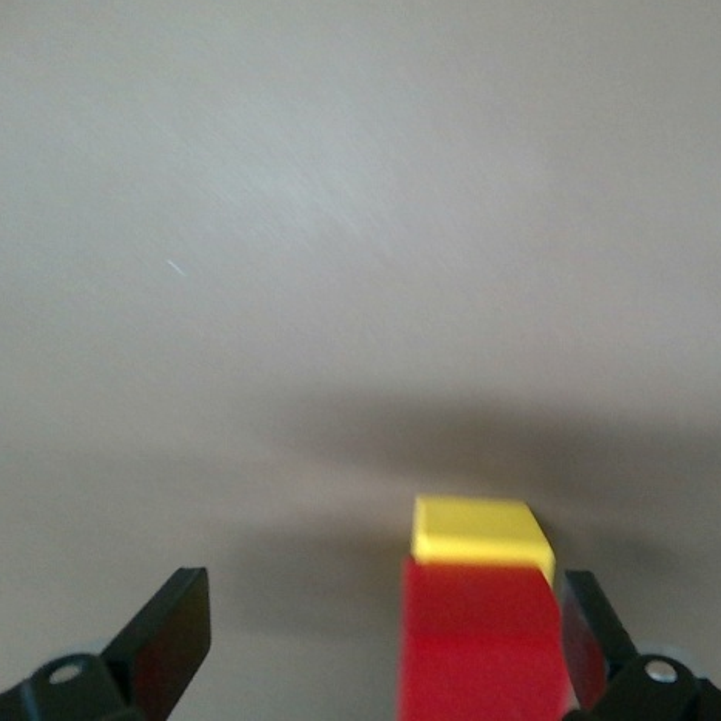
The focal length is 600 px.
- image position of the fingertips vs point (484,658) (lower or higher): Higher
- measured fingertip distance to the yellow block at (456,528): 81 mm
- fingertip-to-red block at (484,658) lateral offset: Right by 29 mm
